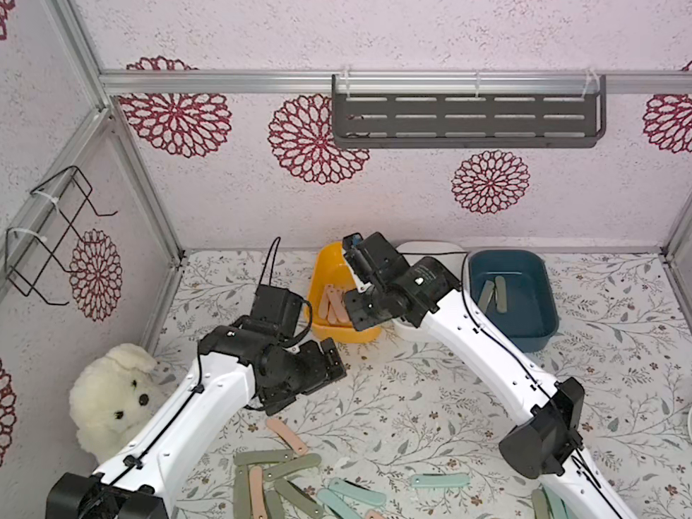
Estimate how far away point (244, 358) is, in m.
0.576
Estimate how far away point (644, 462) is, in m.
0.915
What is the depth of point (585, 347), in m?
1.070
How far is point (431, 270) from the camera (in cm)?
67.6
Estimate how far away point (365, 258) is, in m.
0.718
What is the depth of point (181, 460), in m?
0.478
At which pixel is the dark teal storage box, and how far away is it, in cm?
(525, 274), 117.2 cm
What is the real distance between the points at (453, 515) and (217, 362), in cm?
49.9
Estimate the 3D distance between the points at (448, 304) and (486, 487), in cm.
39.4
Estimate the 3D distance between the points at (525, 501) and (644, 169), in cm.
73.0
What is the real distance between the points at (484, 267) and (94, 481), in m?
0.852
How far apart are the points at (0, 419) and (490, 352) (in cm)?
69.1
